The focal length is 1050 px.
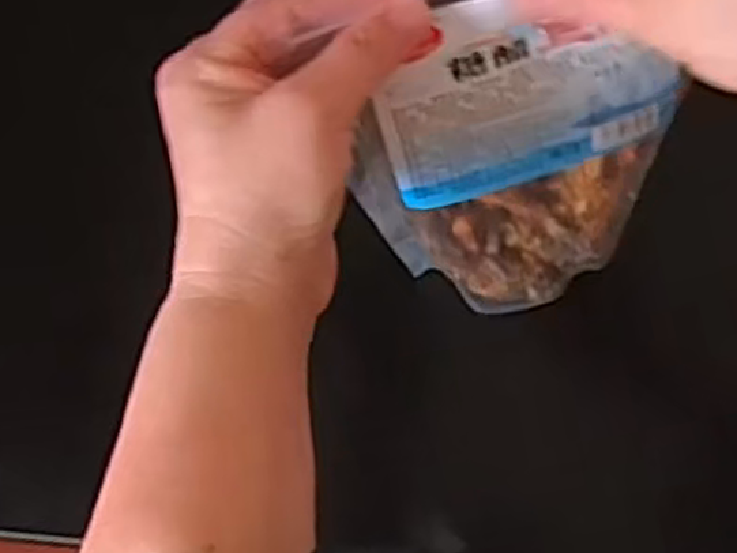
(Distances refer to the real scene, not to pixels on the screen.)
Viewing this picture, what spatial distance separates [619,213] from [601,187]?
0.049 feet

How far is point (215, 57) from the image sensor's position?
0.341 m

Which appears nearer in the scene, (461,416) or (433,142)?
(433,142)

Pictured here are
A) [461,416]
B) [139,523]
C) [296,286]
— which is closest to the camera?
[139,523]

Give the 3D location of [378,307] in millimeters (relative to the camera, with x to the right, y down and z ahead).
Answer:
(7, 21, 732)

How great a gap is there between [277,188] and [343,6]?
0.072 metres

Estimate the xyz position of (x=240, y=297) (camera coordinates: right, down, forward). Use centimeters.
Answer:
(-3.8, 0.6, 31.5)

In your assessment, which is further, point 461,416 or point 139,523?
point 461,416

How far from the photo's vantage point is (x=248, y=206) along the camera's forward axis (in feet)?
1.064

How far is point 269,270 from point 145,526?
82 mm

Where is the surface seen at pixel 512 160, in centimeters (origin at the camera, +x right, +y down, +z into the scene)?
(5.8, -4.7, 41.5)

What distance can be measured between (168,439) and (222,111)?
102 millimetres

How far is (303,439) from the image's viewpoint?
1.101 ft

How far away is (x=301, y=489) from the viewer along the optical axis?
12.80 inches

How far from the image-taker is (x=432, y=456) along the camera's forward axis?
739mm

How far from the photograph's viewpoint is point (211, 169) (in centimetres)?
33.1

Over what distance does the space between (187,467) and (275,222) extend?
3.06 inches

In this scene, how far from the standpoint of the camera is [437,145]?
40.1 cm

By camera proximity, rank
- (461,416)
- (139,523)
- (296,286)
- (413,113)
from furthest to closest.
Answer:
(461,416), (413,113), (296,286), (139,523)

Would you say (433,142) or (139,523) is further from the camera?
(433,142)

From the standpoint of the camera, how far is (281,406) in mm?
322

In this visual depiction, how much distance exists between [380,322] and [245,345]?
1.394 feet

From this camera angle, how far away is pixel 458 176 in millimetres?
418
